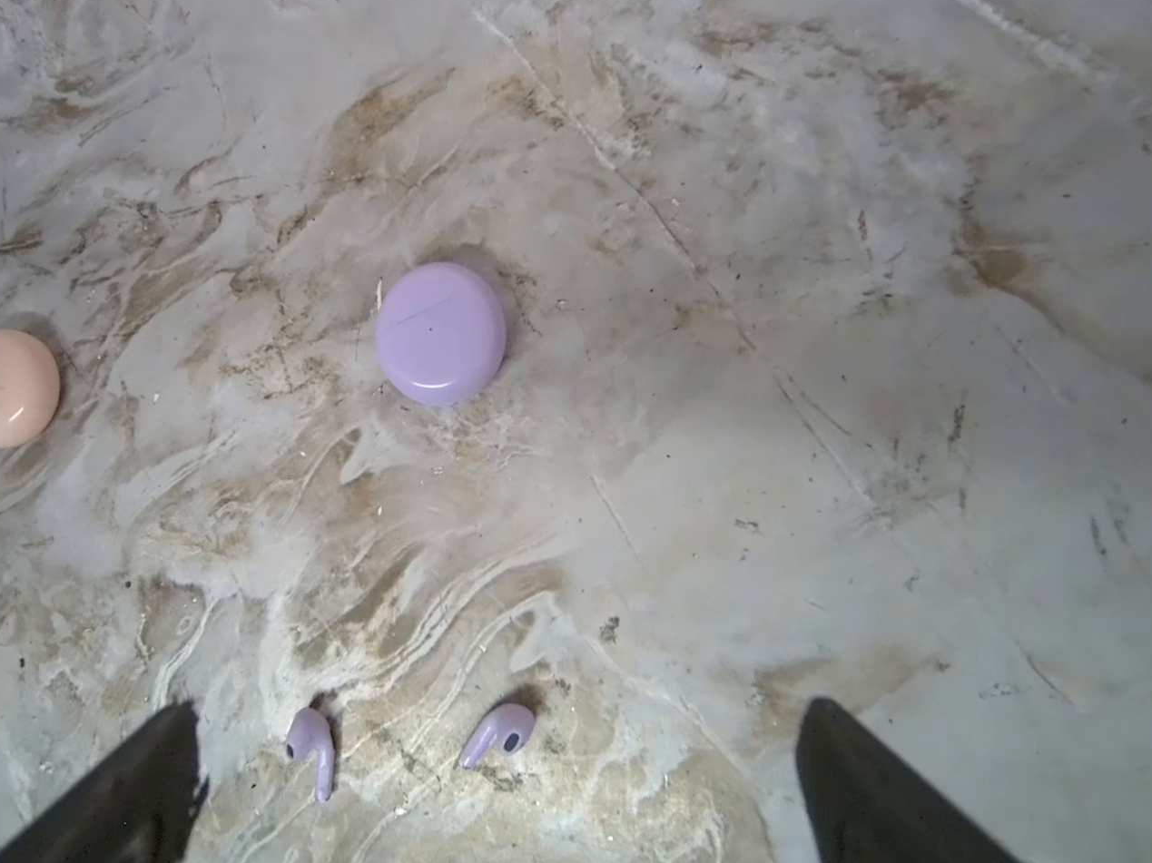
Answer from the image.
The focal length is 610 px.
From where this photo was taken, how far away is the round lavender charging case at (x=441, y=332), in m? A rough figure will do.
0.22 m
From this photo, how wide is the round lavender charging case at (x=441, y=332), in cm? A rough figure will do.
5 cm
